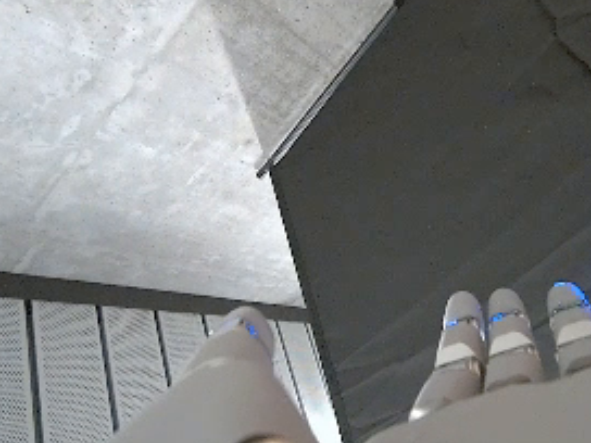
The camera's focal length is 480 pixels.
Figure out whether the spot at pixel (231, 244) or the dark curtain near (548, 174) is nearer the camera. dark curtain near (548, 174)
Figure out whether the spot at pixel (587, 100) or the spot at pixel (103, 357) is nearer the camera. spot at pixel (587, 100)
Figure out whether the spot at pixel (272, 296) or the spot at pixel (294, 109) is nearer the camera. spot at pixel (294, 109)
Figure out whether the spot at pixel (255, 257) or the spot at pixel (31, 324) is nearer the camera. spot at pixel (31, 324)
